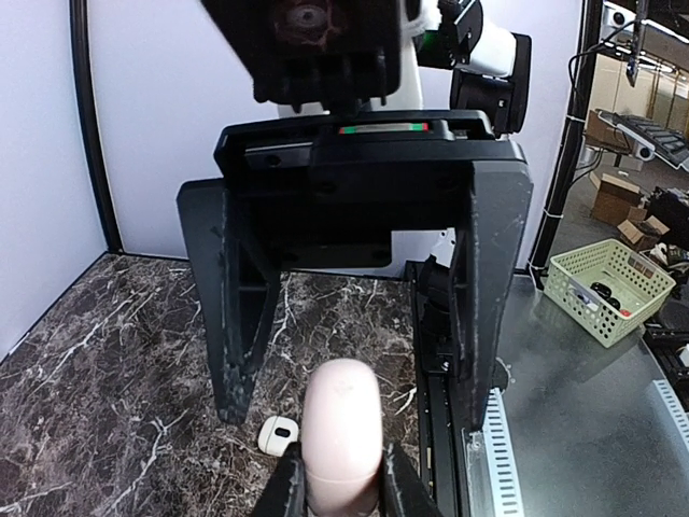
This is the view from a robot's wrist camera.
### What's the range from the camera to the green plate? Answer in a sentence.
The camera can't see the green plate from here.

### How far from the camera would you say the surface at column 149, row 18 is? Answer in a sentence.
The surface at column 149, row 18 appears at a camera distance of 56.1 centimeters.

### Give the pixel coordinates of a yellow basket.
column 608, row 285

